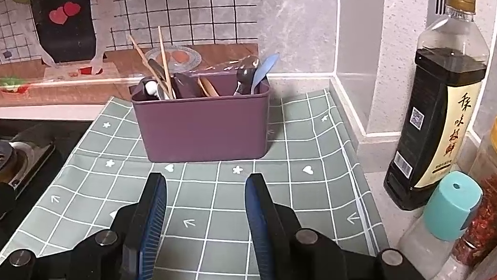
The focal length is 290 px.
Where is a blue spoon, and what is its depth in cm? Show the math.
Position in the image: (266, 67)
Endpoints: (251, 87), (275, 53)
Size in pixels = sqrt((275 - 251)**2 + (87 - 53)**2) = 42 px
Actual size ~ 5.9 cm
Distance from the camera = focal length * actual size / size in pixels = 290 * 5.9 / 42 = 40.7 cm
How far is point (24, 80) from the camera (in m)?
0.645
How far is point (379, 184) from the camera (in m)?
0.339
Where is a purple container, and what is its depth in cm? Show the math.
Position in the image: (226, 127)
Endpoints: (136, 119), (268, 114)
Size in pixels = sqrt((268 - 136)**2 + (119 - 114)**2) = 132 px
Actual size ~ 18.0 cm
Distance from the camera = focal length * actual size / size in pixels = 290 * 18.0 / 132 = 39.5 cm
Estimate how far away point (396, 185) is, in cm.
30.1
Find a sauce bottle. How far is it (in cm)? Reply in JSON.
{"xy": [453, 54], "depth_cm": 21.6}
